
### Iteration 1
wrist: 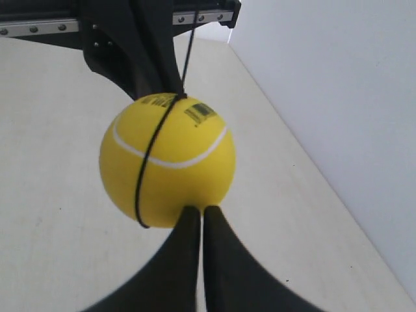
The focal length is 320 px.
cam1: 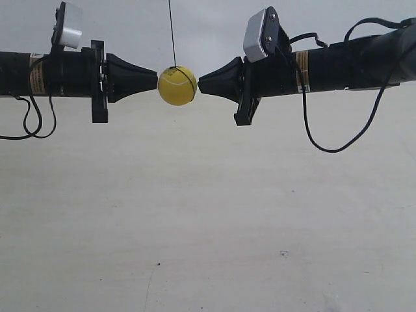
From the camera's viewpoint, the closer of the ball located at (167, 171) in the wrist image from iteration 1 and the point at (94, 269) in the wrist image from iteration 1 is the ball located at (167, 171) in the wrist image from iteration 1.
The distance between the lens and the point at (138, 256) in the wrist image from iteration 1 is 311 mm.

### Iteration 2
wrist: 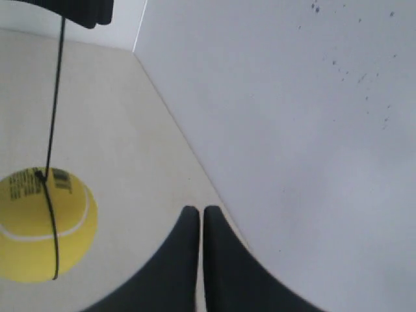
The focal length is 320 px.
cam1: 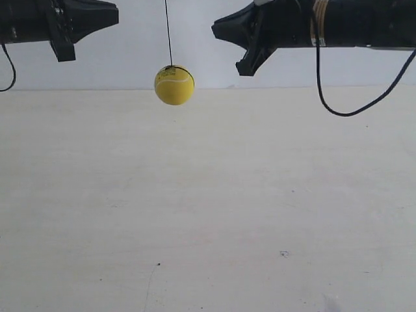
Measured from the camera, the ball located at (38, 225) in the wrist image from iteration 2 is 173 mm away.
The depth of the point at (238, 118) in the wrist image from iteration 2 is 511 mm.
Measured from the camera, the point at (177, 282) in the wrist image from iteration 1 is 69 mm away.
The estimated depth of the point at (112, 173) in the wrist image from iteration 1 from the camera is 117 mm.
